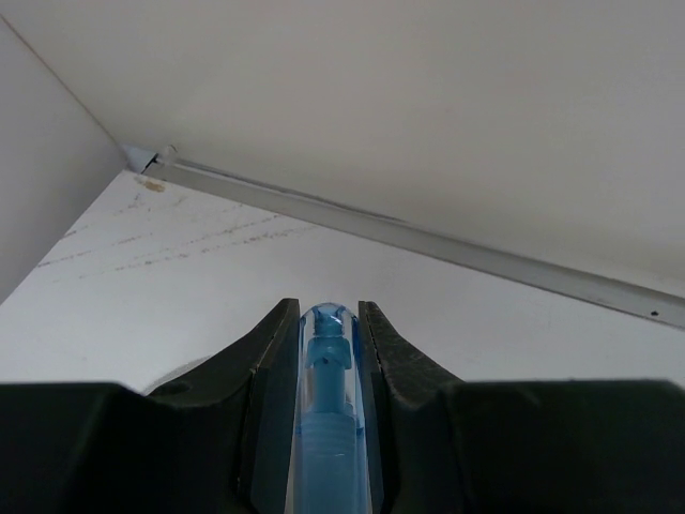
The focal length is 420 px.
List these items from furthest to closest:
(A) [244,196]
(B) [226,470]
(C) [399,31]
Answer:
(A) [244,196], (C) [399,31], (B) [226,470]

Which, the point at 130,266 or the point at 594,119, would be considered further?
the point at 130,266

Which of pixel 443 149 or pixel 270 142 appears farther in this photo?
pixel 270 142

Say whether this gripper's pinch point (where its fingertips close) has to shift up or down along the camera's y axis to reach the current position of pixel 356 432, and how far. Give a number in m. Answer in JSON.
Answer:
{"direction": "down", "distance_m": 0.044}

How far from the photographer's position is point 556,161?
24.1 cm

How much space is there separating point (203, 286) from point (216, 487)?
0.298 m

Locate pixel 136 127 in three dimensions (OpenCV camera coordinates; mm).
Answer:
(-219, -141, 434)

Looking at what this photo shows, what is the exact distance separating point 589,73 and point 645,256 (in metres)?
0.140

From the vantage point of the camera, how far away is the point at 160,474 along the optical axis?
1.76 inches

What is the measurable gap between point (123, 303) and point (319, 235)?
0.175m

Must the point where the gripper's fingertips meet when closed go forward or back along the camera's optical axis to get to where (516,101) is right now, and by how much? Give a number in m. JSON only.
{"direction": "forward", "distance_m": 0.071}

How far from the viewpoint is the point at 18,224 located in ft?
1.367

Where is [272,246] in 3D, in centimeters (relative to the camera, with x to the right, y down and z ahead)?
(-6.1, -1.4, 35.0)

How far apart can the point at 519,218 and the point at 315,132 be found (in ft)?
0.531

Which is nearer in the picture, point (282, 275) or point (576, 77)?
point (576, 77)

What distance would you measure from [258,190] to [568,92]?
0.272 meters

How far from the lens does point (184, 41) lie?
294 millimetres

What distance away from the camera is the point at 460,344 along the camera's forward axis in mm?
274

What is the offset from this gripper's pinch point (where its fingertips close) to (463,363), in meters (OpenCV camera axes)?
(0.082, 0.048, 0.118)

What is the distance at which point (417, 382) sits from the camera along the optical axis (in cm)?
7.5

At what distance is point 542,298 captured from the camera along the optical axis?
0.279 metres

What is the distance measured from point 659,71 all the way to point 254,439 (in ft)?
0.714

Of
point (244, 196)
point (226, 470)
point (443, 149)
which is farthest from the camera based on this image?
point (244, 196)

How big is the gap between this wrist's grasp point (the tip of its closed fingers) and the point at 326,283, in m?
0.170

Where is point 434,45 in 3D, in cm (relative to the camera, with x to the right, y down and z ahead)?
(4.6, -11.3, 21.5)

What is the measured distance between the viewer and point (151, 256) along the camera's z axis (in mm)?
372

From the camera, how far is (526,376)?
256 millimetres
